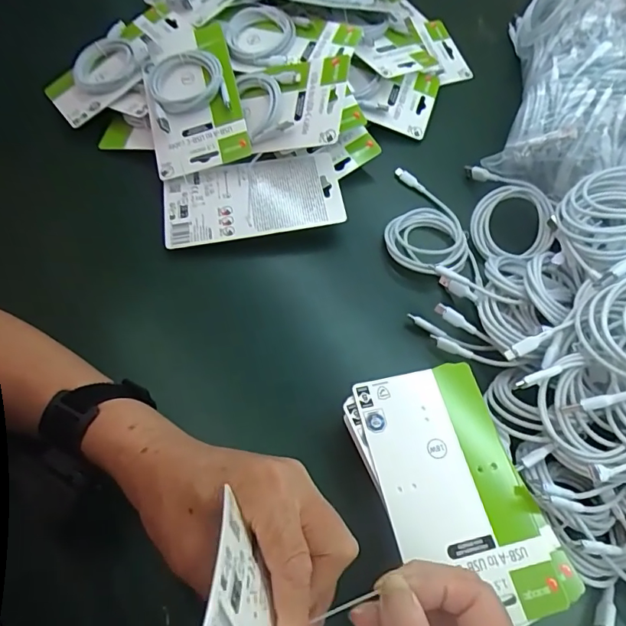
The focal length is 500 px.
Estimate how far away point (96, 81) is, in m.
0.574
